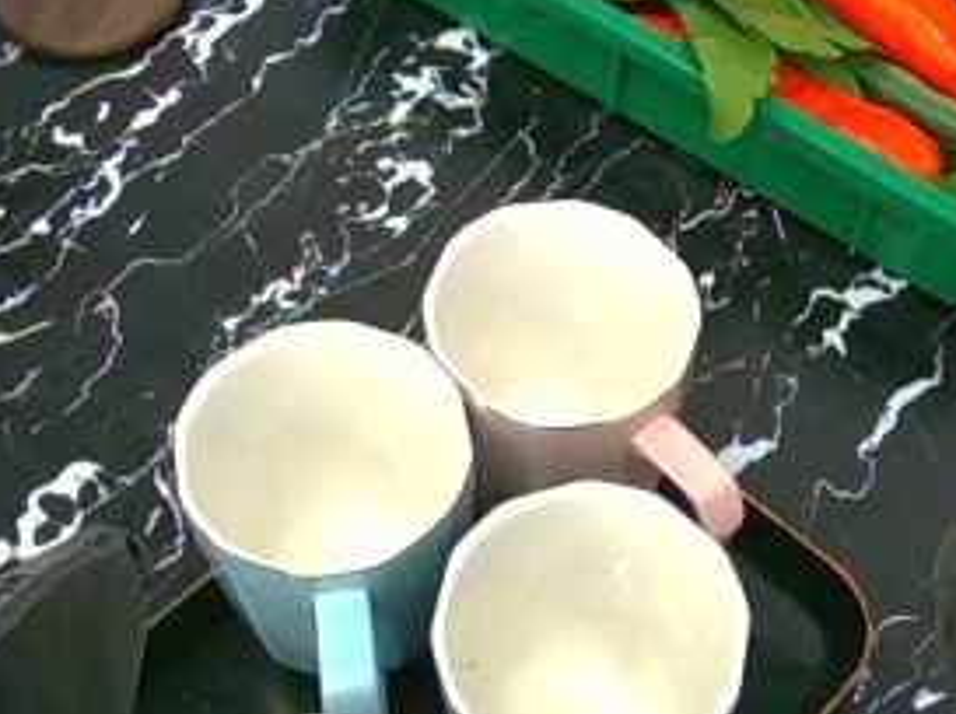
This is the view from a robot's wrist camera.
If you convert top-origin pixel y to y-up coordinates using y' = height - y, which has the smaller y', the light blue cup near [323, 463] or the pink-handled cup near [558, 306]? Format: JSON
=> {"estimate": "the light blue cup"}
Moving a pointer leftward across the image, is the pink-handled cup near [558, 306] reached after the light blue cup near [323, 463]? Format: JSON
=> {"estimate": "no"}
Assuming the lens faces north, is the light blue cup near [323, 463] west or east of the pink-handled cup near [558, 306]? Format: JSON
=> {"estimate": "west"}
